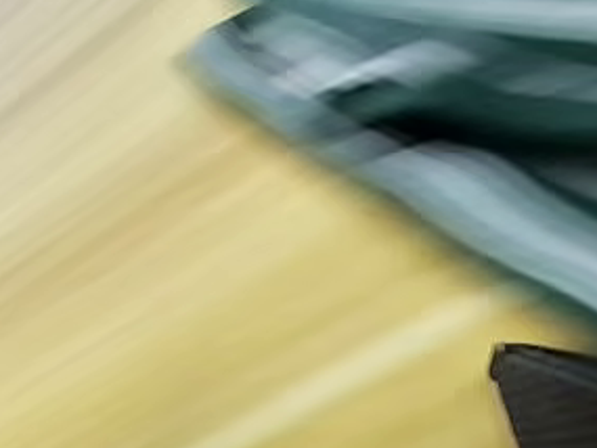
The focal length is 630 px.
- Q: distance between the surface at (373, 369) and the surface at (382, 319)?
- 0.5in.
- If I'm looking through this camera, how far away is the surface at (382, 319)?
- 5.6in.
- Checking: how far is the surface at (363, 296) from the surface at (311, 405)?
- 1.1in.
- How far away does the surface at (373, 369) sit from the point where this was shot?
- 5.3in.
